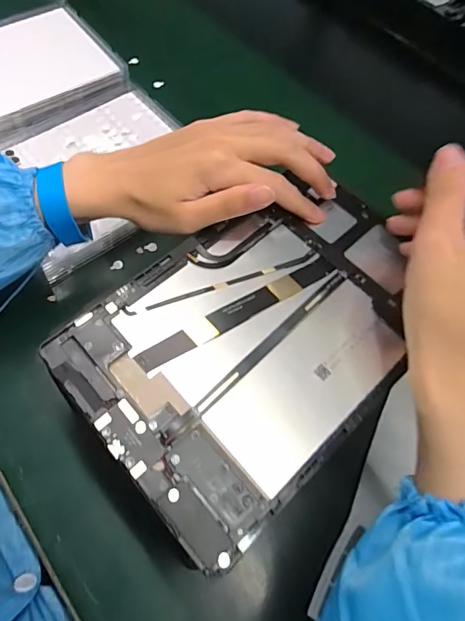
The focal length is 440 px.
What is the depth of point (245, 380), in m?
0.268
